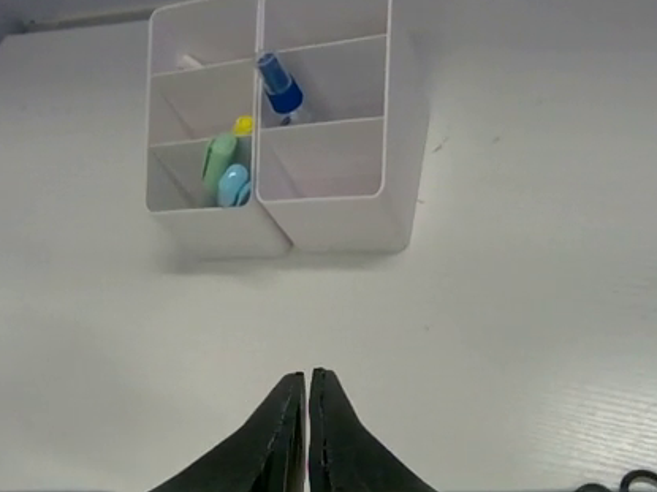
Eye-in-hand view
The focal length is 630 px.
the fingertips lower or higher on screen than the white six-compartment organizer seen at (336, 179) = lower
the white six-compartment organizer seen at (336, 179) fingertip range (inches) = 13
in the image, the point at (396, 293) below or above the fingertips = above
